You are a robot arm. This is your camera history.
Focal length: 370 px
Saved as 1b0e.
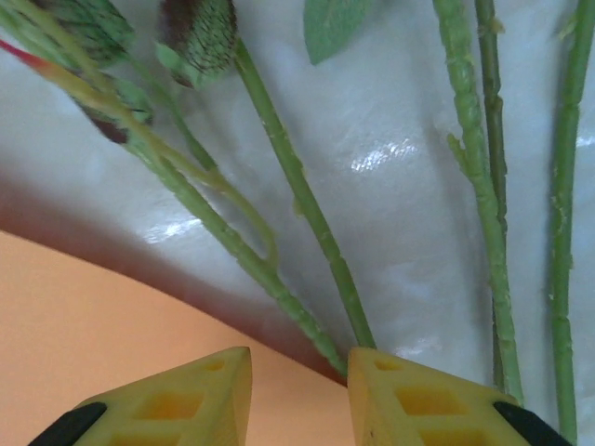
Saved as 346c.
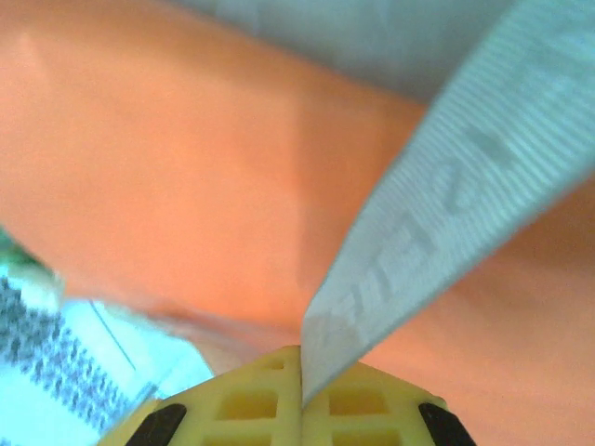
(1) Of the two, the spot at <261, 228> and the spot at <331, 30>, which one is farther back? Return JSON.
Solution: {"result": "spot at <261, 228>"}
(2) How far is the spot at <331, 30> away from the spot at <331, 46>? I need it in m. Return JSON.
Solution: {"result_m": 0.004}
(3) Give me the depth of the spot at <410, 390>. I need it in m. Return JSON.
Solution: {"result_m": 0.068}
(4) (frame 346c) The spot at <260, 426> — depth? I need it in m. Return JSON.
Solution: {"result_m": 0.058}
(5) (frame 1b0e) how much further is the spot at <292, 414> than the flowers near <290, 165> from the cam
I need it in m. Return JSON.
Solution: {"result_m": 0.024}
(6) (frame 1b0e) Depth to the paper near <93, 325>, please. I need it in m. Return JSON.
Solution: {"result_m": 0.127}
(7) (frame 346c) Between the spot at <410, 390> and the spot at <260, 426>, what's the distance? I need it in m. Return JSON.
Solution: {"result_m": 0.029}
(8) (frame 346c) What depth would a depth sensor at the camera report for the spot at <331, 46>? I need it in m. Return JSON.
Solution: {"result_m": 0.104}
